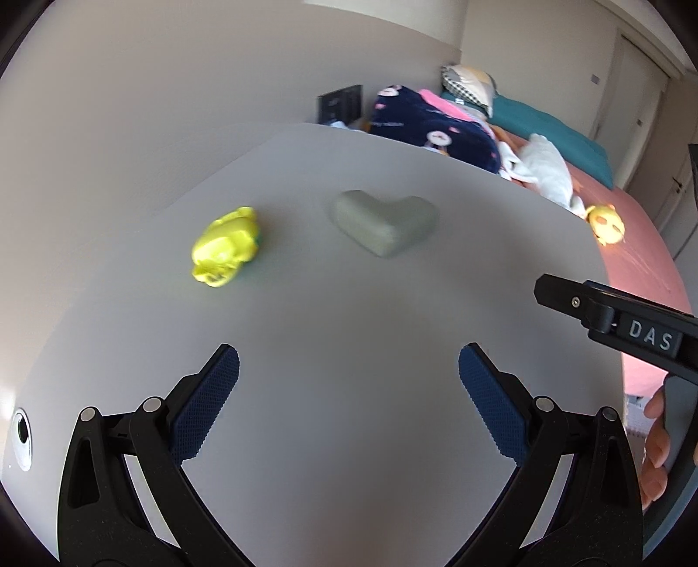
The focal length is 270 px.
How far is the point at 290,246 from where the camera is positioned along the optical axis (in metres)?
0.21

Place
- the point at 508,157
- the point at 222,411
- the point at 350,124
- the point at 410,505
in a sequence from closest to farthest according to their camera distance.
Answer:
the point at 410,505
the point at 222,411
the point at 350,124
the point at 508,157

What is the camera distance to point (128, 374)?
0.424 feet

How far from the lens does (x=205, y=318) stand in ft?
0.54

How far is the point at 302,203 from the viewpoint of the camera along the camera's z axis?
0.24 meters

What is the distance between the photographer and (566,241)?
0.798ft

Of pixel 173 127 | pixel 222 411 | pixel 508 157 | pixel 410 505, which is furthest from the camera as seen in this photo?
pixel 508 157

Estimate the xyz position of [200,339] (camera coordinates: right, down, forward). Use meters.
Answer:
(-0.099, 0.040, 0.153)

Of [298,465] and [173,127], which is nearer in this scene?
[298,465]

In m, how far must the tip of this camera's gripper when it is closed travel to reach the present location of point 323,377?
0.03

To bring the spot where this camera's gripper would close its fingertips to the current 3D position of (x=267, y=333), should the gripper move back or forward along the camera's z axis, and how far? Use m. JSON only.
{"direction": "forward", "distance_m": 0.030}

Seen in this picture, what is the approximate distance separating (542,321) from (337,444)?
17.7 cm

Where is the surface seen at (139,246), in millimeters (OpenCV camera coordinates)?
(-208, -32, 203)

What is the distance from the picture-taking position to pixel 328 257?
203 millimetres

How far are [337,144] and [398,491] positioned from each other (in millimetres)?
375

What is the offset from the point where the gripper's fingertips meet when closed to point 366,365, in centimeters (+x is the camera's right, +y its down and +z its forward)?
(0.9, 1.6, 2.1)

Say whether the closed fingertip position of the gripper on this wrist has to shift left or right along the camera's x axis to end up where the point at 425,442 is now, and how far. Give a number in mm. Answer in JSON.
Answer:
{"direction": "right", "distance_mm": 41}

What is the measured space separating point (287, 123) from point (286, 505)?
45.6 centimetres

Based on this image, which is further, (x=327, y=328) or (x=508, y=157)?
(x=508, y=157)

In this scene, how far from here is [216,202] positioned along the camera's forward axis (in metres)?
0.24

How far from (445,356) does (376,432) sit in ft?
0.21

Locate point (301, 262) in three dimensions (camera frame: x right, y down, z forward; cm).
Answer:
(-3.7, -1.2, 19.8)

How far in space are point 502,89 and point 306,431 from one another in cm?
304.1

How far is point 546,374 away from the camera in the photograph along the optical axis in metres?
0.15

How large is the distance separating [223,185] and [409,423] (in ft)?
0.95

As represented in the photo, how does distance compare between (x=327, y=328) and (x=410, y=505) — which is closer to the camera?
(x=410, y=505)

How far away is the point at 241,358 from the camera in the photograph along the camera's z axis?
149 mm
